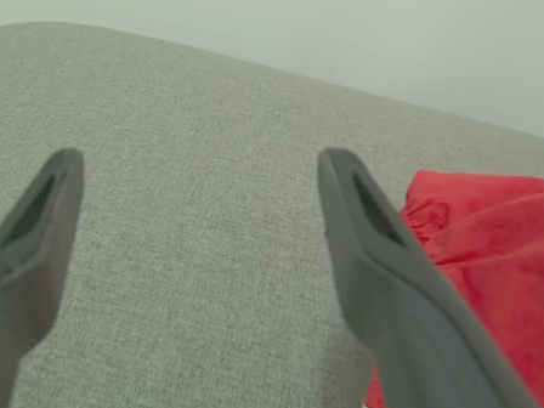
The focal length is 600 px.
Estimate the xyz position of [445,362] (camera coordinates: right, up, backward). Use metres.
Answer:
(0.019, -0.018, -0.071)

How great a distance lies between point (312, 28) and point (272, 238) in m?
0.401

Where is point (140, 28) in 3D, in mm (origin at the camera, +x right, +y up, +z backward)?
(-149, 199, -635)

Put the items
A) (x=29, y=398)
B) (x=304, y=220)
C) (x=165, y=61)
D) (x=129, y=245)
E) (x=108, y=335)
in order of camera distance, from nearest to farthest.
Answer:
(x=29, y=398) < (x=108, y=335) < (x=129, y=245) < (x=304, y=220) < (x=165, y=61)

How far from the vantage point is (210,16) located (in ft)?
2.043

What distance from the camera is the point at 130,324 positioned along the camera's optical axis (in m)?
0.225

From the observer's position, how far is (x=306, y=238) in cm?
28.5

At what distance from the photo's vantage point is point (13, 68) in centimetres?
37.6

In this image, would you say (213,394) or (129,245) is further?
(129,245)

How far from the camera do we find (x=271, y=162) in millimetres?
333

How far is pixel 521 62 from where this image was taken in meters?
0.627

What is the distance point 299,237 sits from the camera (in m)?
0.285

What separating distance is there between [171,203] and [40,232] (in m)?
0.202

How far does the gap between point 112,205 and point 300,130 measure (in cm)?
14.6

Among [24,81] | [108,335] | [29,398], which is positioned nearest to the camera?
[29,398]

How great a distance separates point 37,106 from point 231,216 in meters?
0.147

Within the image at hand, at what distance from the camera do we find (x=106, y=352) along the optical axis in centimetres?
21.3

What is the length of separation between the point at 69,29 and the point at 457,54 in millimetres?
396

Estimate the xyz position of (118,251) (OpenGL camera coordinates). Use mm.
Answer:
(-67, -21, -250)

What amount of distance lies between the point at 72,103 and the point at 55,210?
27.6 centimetres

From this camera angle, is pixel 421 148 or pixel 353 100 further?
pixel 353 100

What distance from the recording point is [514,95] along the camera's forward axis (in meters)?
0.645

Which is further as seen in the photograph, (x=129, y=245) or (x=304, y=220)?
(x=304, y=220)
